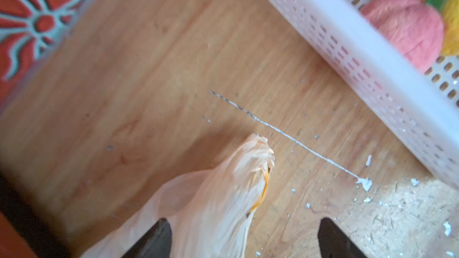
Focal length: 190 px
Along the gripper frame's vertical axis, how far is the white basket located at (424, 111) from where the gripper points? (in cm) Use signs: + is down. -5.0
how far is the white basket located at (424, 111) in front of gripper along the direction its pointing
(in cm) 2.1
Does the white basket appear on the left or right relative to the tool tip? right
